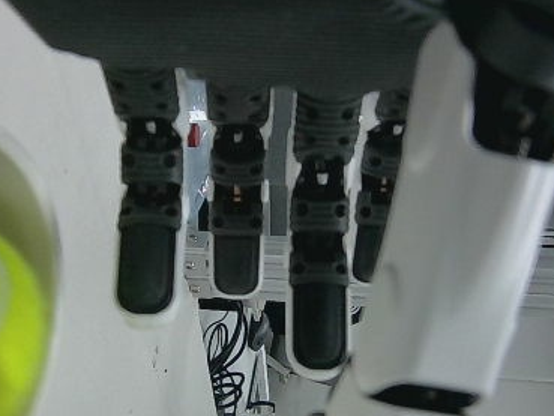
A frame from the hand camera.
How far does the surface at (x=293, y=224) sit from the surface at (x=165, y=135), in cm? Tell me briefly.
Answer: About 4.9 centimeters.
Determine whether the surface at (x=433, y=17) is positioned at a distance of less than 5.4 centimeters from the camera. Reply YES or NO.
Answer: NO
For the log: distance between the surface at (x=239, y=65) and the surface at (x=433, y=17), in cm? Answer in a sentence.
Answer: It comes to 2.7 centimeters.
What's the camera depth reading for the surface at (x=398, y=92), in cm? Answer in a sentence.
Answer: I'd estimate 15.3 centimeters.
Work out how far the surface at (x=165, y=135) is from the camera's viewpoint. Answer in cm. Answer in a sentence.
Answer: That's 19.0 centimeters.
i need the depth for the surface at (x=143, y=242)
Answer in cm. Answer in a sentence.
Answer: It's about 19.4 centimeters away.
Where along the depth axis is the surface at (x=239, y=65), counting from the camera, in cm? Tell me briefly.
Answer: Roughly 9.9 centimeters.
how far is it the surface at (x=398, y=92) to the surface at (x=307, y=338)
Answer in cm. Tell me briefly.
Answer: Roughly 9.1 centimeters.
